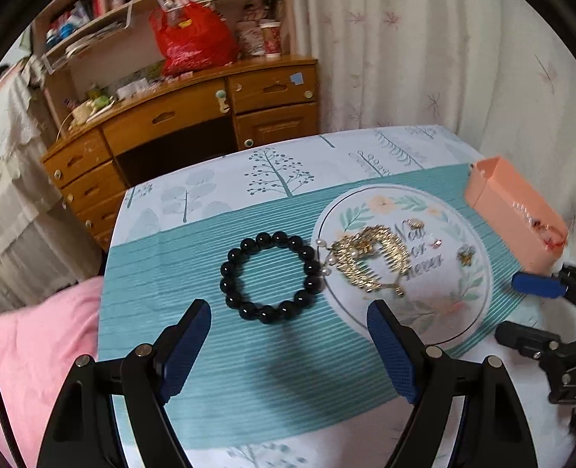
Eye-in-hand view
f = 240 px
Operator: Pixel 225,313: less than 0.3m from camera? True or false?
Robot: true
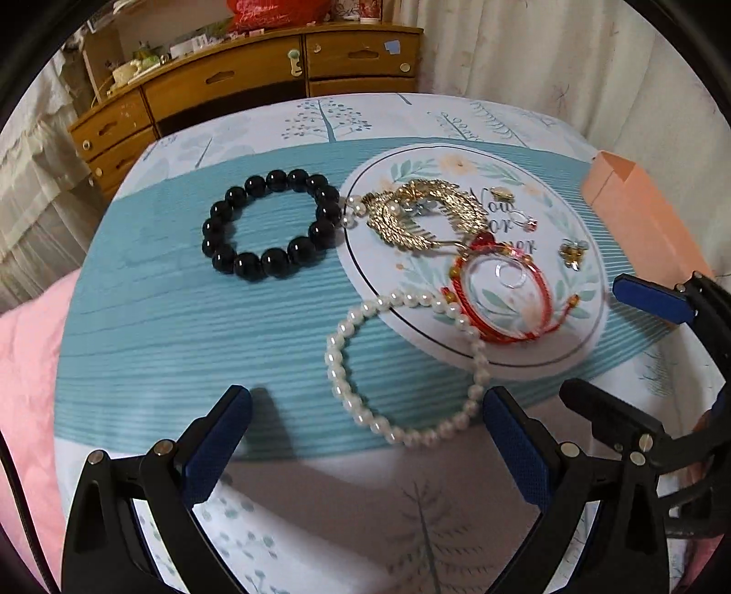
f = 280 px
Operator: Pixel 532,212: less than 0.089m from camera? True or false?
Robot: false
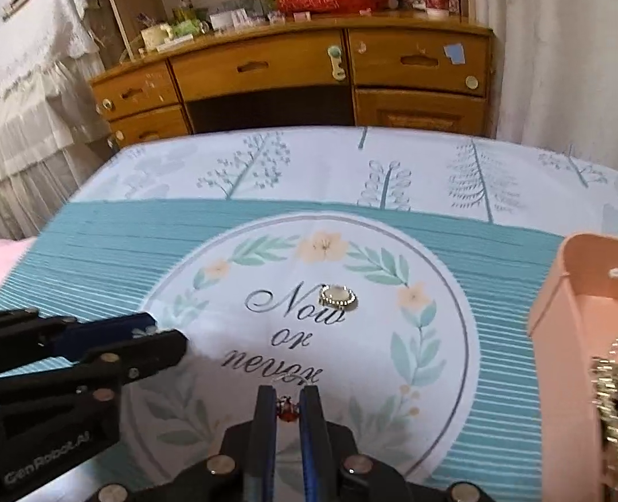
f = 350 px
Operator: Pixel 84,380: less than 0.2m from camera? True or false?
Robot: true
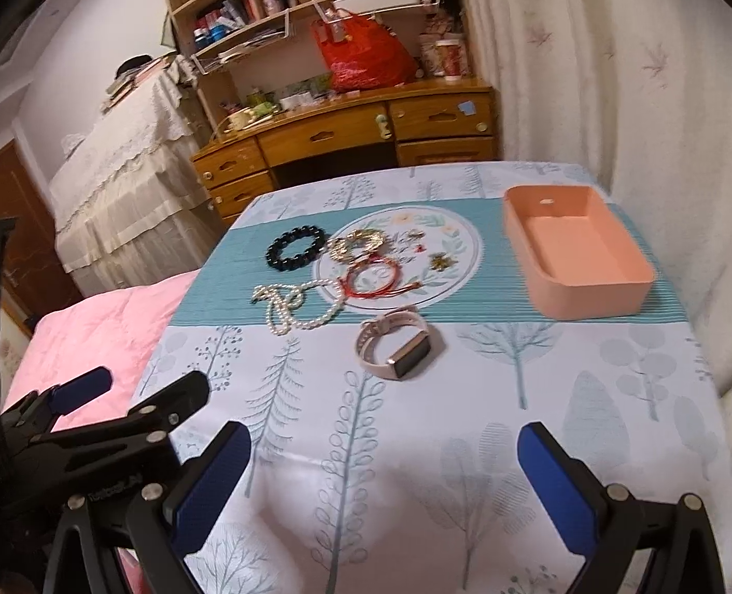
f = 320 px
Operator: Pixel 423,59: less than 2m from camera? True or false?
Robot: true
